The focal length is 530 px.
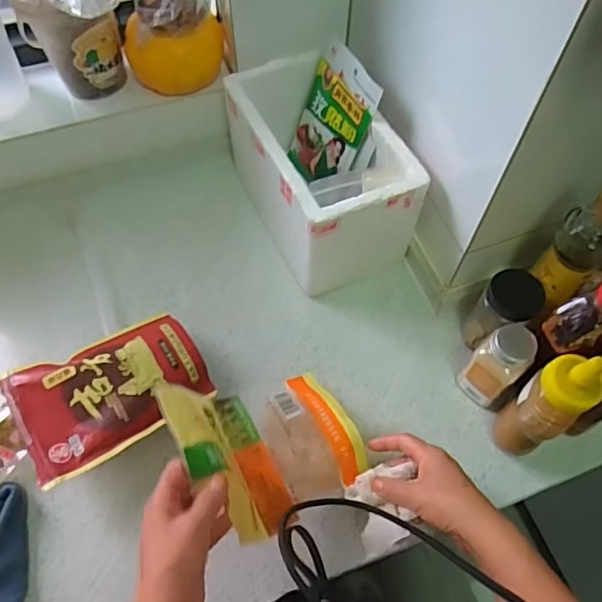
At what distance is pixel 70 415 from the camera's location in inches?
21.56

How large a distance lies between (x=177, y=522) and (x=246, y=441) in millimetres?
146

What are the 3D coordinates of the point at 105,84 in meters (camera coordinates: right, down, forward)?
(-0.257, -0.284, 0.691)

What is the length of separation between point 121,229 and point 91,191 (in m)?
0.07

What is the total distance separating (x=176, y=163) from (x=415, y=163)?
382 millimetres

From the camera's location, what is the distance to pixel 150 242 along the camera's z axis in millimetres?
735

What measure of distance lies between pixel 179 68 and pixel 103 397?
1.388ft

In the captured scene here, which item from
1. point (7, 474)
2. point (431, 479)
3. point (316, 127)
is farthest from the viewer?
point (316, 127)

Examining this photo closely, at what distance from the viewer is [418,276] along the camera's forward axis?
2.259ft

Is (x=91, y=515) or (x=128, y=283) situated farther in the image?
(x=128, y=283)

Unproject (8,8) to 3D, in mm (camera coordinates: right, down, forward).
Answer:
(-346, -346, 625)

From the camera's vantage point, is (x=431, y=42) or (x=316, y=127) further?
(x=316, y=127)

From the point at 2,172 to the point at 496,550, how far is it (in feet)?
2.42

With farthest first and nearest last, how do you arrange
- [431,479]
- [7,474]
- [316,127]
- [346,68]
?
[316,127], [346,68], [7,474], [431,479]

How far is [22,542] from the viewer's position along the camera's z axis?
0.53m

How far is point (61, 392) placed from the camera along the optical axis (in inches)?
21.84

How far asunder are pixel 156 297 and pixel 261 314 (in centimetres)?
13.9

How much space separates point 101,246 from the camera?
71.4 centimetres

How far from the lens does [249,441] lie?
1.774 ft

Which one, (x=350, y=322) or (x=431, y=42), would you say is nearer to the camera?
(x=431, y=42)

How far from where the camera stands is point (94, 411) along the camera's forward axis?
0.55 m

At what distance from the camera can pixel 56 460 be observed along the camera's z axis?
0.52m

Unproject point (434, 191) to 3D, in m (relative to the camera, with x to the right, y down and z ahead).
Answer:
(0.154, -0.126, 0.606)
